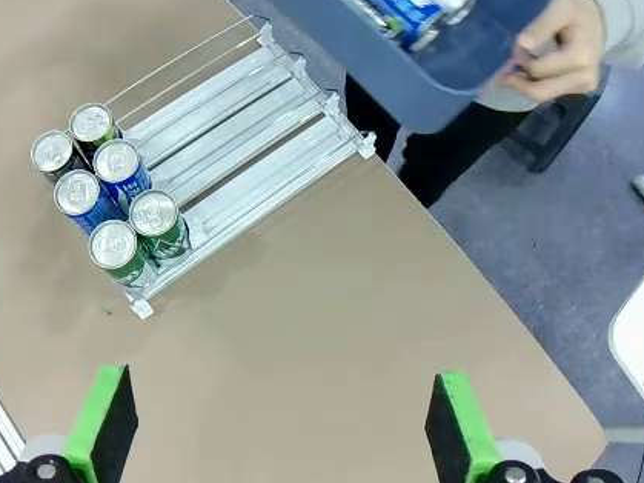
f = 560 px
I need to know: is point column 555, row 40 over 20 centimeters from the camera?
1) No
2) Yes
2) Yes
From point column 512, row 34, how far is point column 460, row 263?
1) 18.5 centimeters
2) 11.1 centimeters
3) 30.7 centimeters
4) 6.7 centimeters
3) 30.7 centimeters
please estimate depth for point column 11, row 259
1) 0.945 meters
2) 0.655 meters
2) 0.655 meters
